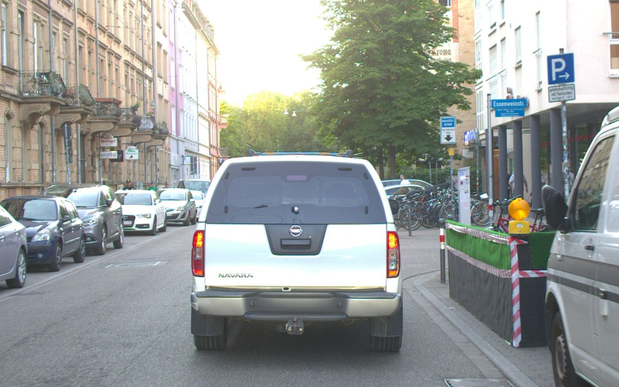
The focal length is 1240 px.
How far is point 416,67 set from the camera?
5609 cm

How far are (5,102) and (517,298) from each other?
28.0m

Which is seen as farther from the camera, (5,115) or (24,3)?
(24,3)

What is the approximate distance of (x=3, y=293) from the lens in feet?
62.1

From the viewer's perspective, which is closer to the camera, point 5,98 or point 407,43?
point 5,98

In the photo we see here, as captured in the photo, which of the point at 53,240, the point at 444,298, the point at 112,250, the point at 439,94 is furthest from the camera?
the point at 439,94

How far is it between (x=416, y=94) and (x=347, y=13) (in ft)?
16.8

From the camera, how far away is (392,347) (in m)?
10.7

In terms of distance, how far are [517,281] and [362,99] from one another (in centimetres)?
4224

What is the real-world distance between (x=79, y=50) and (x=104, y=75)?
221 inches

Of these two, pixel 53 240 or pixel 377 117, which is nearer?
pixel 53 240

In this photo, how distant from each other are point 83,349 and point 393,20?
44.0 meters

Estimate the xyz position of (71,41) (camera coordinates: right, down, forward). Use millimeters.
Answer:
(-9227, -5854, 48021)

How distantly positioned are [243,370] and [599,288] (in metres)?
3.70

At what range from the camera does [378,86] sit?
2131 inches

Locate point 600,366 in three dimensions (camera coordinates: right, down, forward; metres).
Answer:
(1.77, 1.05, 7.52)

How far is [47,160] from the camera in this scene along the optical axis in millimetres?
43054

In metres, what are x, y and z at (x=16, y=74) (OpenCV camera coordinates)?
(-9.19, -3.70, 38.77)

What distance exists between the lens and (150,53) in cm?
7048

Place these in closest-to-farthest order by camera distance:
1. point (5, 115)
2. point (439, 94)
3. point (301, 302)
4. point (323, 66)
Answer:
point (301, 302) < point (5, 115) < point (439, 94) < point (323, 66)

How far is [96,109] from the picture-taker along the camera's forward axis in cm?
4676

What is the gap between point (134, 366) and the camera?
1033 cm

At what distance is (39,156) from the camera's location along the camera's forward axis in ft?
139
